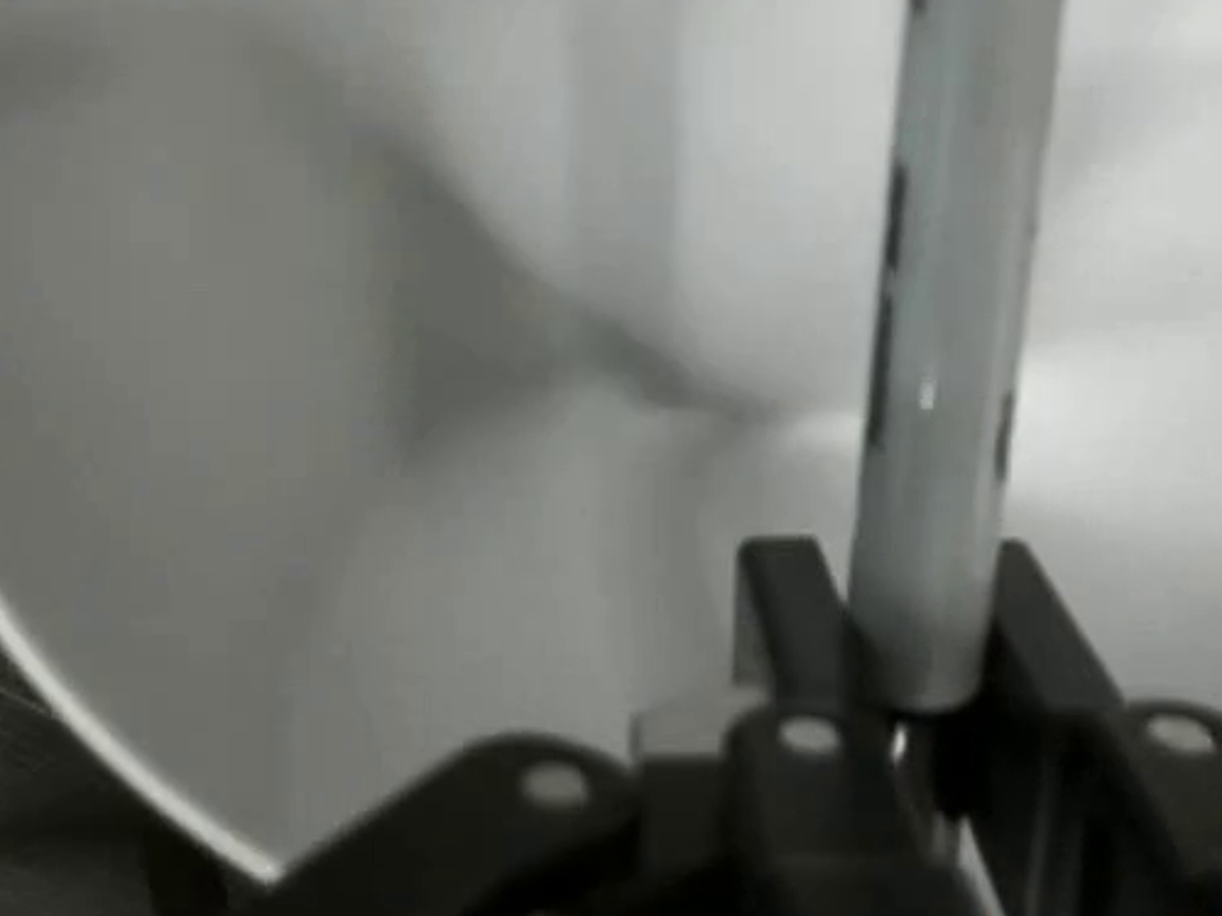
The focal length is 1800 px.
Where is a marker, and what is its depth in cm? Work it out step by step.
Location: (980, 118)
Opposite edges: (894, 133), (1045, 151)
Size in the image = √((1045 − 894)² + (151 − 133)²) = 152 px
Actual size ≈ 1.1 cm
Depth = focal length × actual size ÷ size in the image = 1800 × 1.1 ÷ 152 = 13.0 cm
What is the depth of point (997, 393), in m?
0.141
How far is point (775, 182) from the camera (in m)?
0.215
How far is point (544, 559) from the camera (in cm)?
21.5
